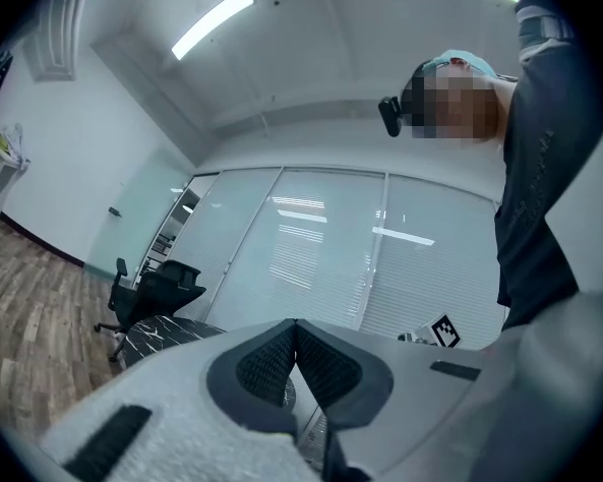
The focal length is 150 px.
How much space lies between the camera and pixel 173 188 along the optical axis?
85.06 inches

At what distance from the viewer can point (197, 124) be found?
7.336 feet

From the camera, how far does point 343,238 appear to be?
111.3 centimetres

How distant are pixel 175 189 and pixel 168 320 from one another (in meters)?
2.61

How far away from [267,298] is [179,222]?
103.03 inches

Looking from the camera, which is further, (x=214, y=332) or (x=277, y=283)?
(x=277, y=283)

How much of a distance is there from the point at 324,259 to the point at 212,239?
3.848 feet

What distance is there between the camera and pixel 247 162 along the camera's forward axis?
1.98 metres

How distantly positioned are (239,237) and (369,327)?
1.26m

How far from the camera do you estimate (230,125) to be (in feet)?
7.92

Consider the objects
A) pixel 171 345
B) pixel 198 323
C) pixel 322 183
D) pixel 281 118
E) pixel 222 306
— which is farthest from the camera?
pixel 281 118

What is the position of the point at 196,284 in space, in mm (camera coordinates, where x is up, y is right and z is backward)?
(-412, -997, -1251)

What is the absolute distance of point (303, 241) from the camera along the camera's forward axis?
1.18m

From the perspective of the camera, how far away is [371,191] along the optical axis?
1.24m

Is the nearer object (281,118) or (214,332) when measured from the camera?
(214,332)

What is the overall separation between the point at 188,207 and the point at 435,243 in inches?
142.37

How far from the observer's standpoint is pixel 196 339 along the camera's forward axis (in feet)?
1.99

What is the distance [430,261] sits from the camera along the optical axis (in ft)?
2.85

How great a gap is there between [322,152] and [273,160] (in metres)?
0.64

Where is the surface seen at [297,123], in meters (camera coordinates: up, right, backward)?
(1.934, -0.047, -2.179)

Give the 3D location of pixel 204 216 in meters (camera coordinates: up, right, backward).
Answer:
(0.315, -1.185, -1.681)

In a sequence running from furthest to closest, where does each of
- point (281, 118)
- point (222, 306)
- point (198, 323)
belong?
1. point (281, 118)
2. point (222, 306)
3. point (198, 323)

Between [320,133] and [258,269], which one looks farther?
[320,133]
